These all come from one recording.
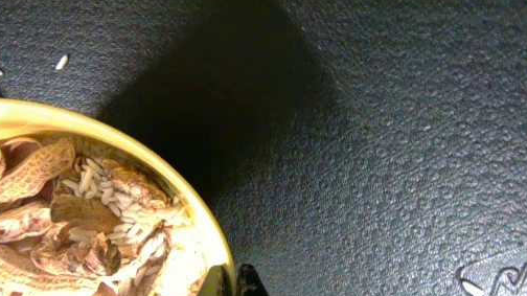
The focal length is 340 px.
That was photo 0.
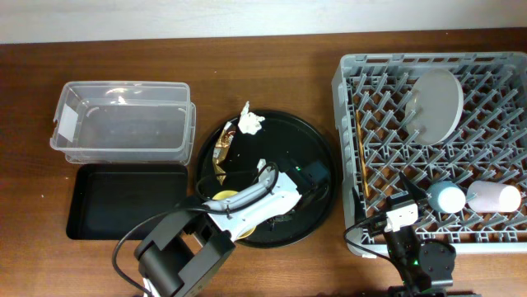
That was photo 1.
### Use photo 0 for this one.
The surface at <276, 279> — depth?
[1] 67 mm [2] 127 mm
2

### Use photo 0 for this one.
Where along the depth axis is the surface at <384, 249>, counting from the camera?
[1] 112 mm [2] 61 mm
1

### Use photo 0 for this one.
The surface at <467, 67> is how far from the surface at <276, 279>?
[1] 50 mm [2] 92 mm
2

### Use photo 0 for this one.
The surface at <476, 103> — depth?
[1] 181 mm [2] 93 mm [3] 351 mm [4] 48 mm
2

